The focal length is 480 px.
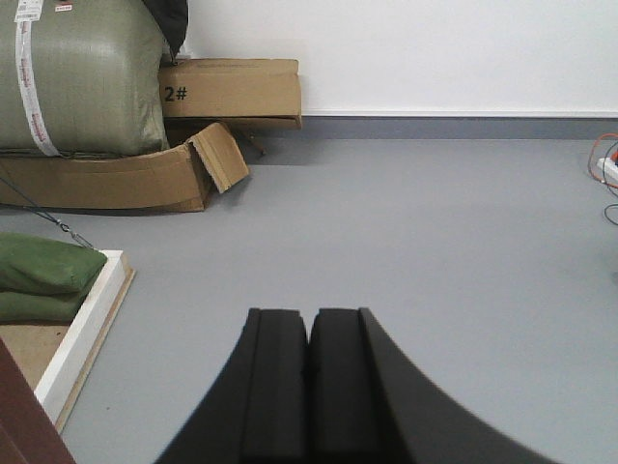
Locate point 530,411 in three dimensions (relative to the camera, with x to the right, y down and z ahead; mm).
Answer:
(494, 434, 1061)

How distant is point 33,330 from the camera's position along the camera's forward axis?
1245 millimetres

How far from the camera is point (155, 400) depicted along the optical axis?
1092 millimetres

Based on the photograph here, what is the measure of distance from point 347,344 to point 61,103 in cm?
154.2

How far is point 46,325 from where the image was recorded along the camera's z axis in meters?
1.256

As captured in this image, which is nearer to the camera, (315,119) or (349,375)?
(349,375)

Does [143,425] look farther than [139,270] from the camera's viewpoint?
No

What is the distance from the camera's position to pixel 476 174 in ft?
6.105

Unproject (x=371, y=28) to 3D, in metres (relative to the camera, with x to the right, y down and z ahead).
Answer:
(0.245, -0.721, 1.840)

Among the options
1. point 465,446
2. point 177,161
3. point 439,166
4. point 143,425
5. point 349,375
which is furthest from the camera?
point 439,166

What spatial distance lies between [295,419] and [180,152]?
1.521 meters

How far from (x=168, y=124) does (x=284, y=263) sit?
0.739m

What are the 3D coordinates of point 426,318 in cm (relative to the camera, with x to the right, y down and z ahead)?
(31.8, 27.6, 127.8)

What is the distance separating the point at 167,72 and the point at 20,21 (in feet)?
1.548

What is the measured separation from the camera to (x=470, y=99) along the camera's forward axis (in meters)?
1.997

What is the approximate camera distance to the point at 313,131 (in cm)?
210.6

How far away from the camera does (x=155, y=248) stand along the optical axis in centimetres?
152.8

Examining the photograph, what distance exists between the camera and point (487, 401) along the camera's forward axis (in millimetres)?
1082

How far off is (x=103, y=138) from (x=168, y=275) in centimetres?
46.3

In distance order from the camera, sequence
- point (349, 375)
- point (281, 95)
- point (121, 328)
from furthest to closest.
point (281, 95)
point (121, 328)
point (349, 375)

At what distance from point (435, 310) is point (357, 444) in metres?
1.277

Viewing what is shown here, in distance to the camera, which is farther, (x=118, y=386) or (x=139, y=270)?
(x=139, y=270)

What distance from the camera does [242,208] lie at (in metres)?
1.702
